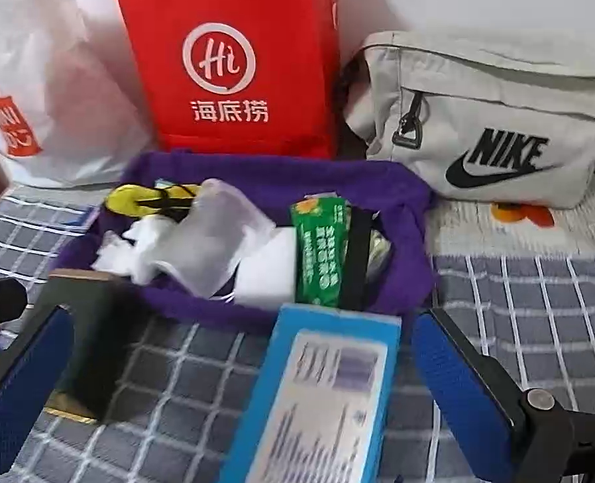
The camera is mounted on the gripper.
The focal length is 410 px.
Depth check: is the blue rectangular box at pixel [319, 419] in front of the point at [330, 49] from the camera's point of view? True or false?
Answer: True
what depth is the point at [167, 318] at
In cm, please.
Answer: About 36.2 cm
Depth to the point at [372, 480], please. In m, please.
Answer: About 0.211 m
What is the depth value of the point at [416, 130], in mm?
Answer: About 415 mm
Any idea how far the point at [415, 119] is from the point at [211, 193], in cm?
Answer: About 23.0 cm
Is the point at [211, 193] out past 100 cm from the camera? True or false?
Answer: False
